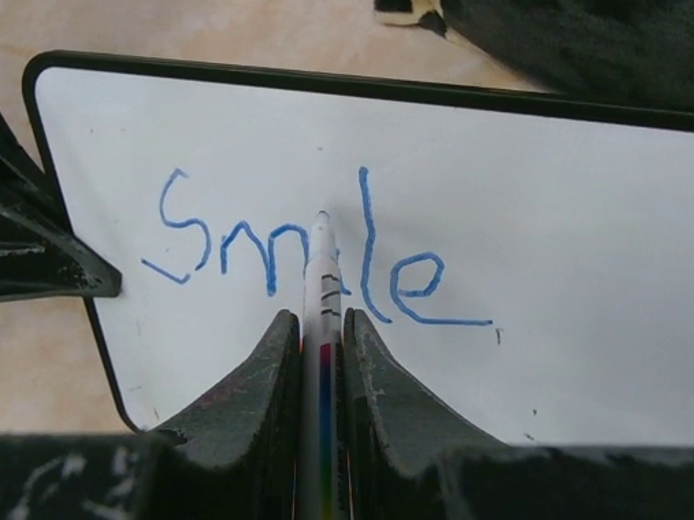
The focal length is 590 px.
Input: Farther one, point (494,69) or point (284,344)?
A: point (494,69)
B: point (284,344)
Output: A
Input: How far is point (689,59) from where the picture was taken?
A: 28.6 cm
B: 16.0 cm
Output: A
Input: Estimate the distance from the camera to point (575,320).
A: 19.2 cm
B: 10.8 cm
Output: A
Input: Which lies at a shorter distance from the camera: point (371,164) or point (418,14)?
A: point (418,14)
B: point (371,164)
Output: B
Input: Say the depth of point (533,288).
A: 9.5 cm
B: 38.4 cm
C: 19.1 cm
D: 77.1 cm
Output: C
Input: In the actual world, point (533,288) is how far from point (284,344)?
A: 5.6 cm
B: 10.8 cm
C: 21.0 cm
Output: B
Input: Distance, point (371,164) to point (418,14)?
A: 26.7 cm
B: 37.5 cm
Output: A
